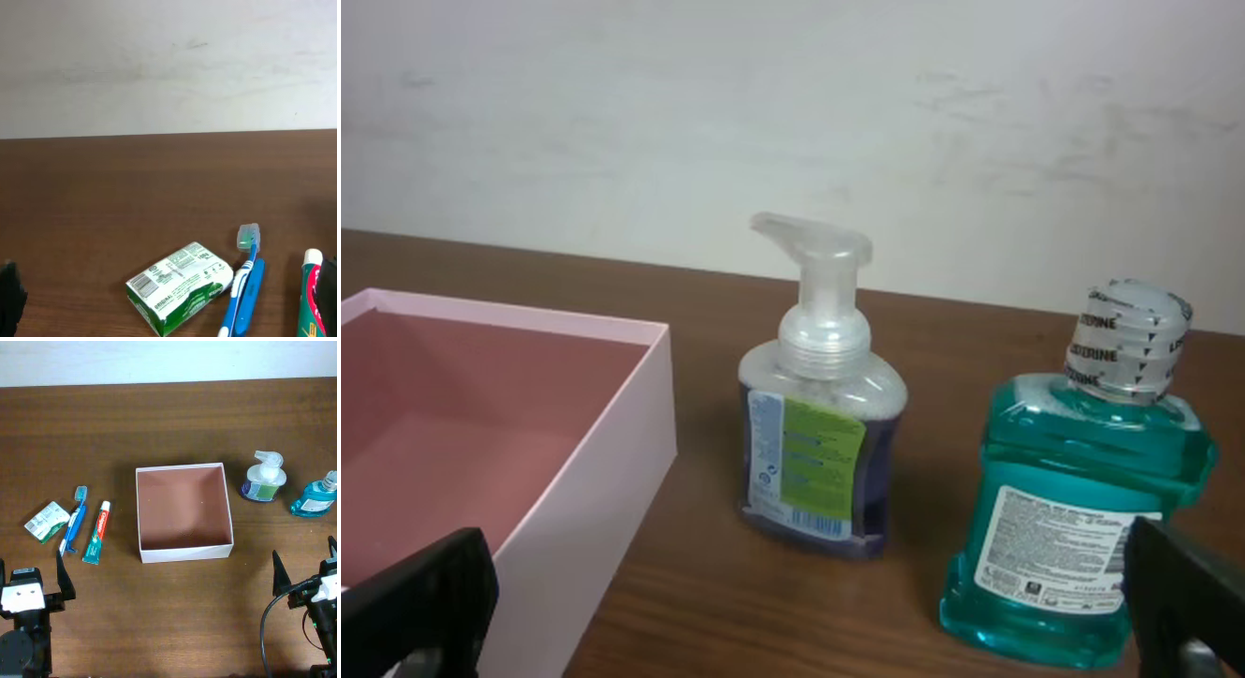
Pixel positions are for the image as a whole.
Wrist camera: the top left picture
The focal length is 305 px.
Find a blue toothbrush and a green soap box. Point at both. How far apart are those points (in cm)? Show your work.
Blue toothbrush: pixel (235, 301), depth ≈ 25.7 cm
Green soap box: pixel (179, 286), depth ≈ 25.8 cm
Offset in the image plane ≈ 4.9 cm
Depth offset = 25.8 − 25.7 = 0.1 cm
Distance = √(offset in the image plane² + depth offset²) = √(4.9² + 0.1²) = 4.9 cm
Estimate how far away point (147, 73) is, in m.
0.59
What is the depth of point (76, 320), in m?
0.28
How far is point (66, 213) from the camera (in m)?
0.42
